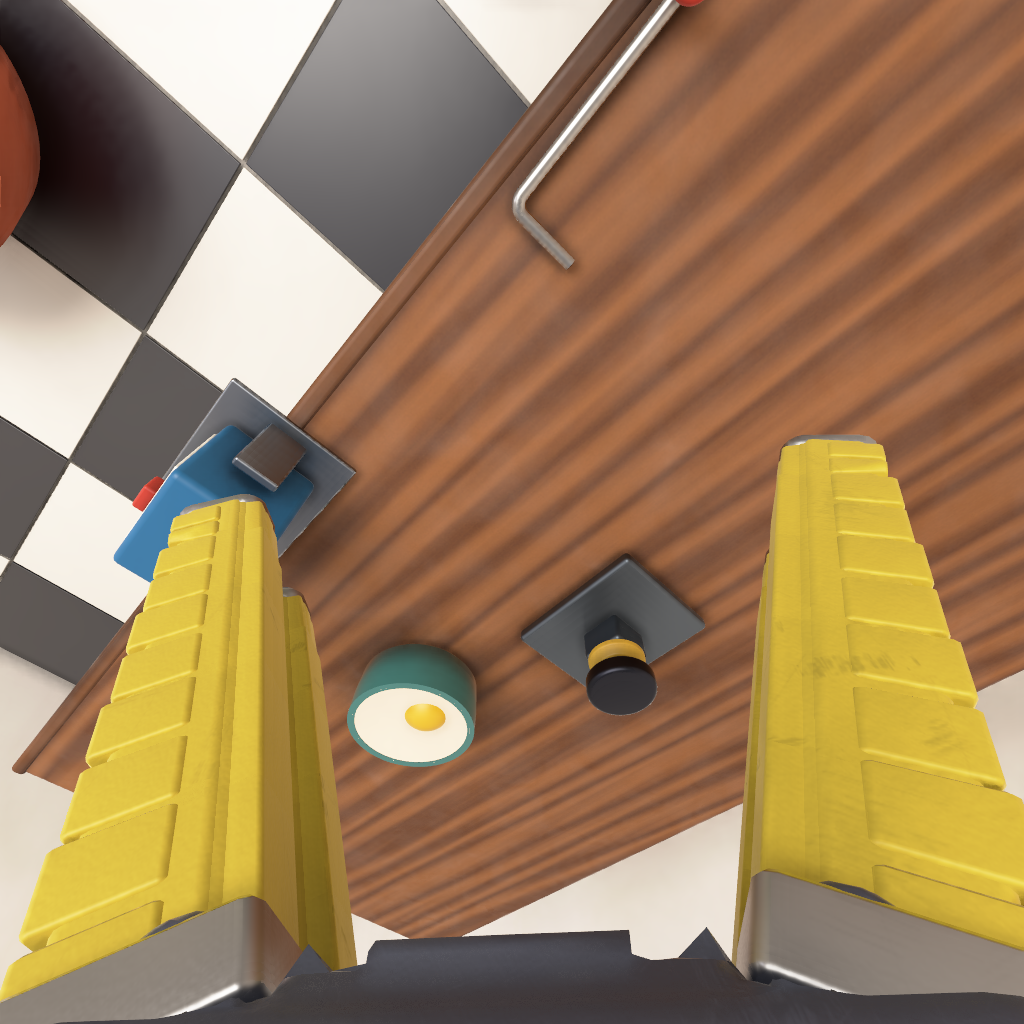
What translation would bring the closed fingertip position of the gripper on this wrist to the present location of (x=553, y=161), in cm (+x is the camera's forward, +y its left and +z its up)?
(15.1, -1.9, 19.3)

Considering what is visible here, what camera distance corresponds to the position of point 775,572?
0.091m

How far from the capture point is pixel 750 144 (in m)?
0.297

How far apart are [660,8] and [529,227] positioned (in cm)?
11.1

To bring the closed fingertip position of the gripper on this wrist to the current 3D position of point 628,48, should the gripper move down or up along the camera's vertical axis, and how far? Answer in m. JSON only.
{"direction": "up", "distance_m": 0.232}

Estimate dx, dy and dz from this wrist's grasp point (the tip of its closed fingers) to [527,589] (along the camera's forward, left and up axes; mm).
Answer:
(311, -10, -57)

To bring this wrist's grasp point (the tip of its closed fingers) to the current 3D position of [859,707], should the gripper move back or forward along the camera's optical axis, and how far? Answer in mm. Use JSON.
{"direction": "back", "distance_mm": 80}

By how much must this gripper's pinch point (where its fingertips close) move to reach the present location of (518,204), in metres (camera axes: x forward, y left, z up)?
(0.162, -0.001, 0.176)

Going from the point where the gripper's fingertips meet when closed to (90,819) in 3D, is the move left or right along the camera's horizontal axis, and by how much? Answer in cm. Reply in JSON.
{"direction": "left", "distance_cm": 5.3}

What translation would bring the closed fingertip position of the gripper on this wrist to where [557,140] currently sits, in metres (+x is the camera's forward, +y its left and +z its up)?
(0.147, -0.021, 0.201)

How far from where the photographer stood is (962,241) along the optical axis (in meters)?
0.318

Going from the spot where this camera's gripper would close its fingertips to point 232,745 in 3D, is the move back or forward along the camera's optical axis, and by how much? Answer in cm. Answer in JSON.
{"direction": "back", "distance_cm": 7.2}

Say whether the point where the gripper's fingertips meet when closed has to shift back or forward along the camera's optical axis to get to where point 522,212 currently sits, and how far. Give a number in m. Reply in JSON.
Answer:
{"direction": "forward", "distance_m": 0.164}

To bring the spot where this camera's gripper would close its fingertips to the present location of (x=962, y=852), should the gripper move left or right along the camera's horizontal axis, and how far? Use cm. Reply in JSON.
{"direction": "right", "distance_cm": 3.9}

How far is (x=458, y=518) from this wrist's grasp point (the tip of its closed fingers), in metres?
0.281

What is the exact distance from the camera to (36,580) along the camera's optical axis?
1479 millimetres

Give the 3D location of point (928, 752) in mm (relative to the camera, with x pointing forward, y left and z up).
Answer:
(61, -45, -26)

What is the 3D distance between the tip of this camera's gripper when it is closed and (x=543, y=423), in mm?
246
